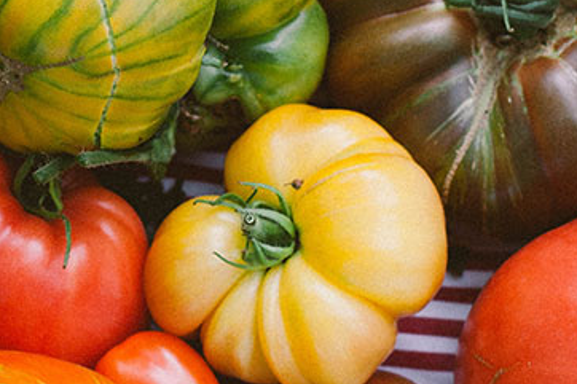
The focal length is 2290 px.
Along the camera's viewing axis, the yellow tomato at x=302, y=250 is 62.8 cm out.
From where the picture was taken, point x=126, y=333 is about 64.9 cm away.
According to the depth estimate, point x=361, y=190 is 62.0 cm from the camera.
